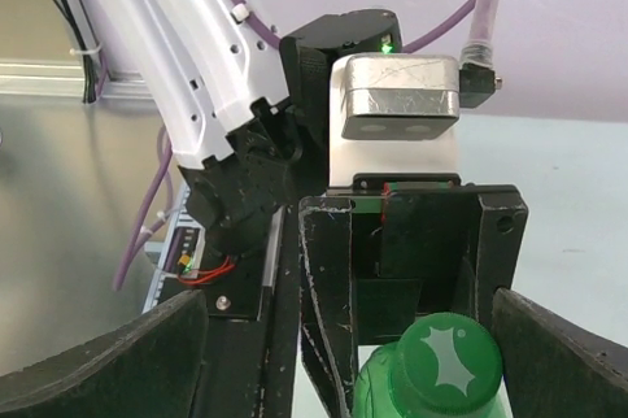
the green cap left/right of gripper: Right
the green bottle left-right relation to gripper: Right
